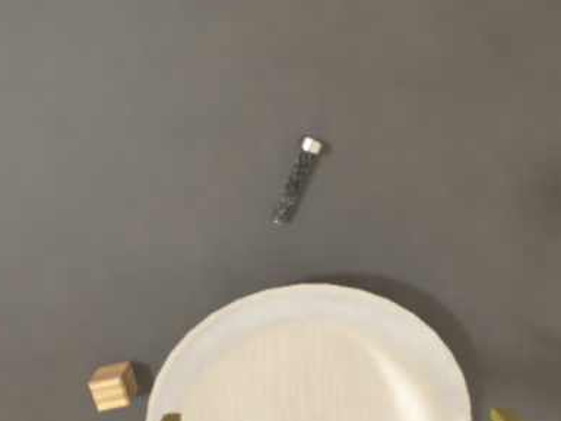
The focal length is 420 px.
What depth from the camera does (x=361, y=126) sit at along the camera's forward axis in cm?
22.8

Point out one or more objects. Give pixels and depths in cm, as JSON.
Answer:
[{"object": "bolt", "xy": [295, 177], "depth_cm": 22.2}, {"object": "block", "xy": [113, 386], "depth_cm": 22.7}]

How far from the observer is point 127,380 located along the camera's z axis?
235mm

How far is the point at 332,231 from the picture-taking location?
237mm

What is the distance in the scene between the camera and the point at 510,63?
0.226m

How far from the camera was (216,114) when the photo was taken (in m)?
0.223

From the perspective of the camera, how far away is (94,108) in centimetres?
22.0

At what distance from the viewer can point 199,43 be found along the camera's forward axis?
217 millimetres
